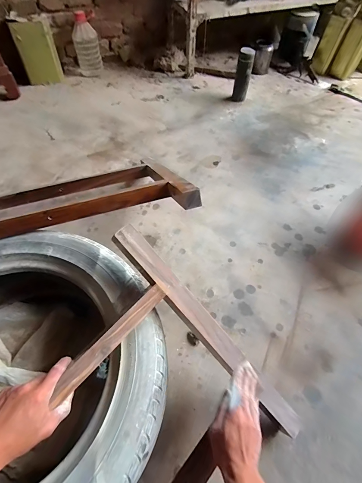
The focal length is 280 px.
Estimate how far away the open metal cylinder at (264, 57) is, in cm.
143.5
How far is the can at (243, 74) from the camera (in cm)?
125.7
